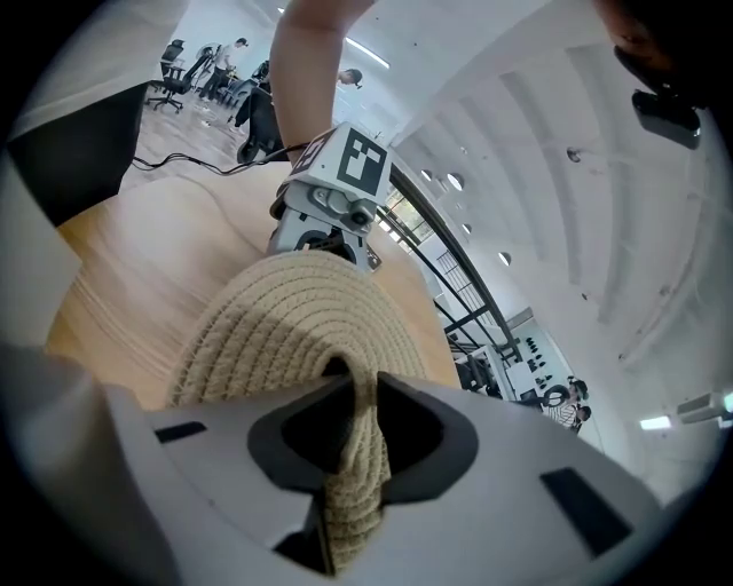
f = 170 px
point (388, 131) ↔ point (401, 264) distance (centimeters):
506.5
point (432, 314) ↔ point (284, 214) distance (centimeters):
59.0
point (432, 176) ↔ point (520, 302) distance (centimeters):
564.9
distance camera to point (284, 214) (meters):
0.147
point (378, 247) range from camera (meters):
0.617
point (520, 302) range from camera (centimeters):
463.5
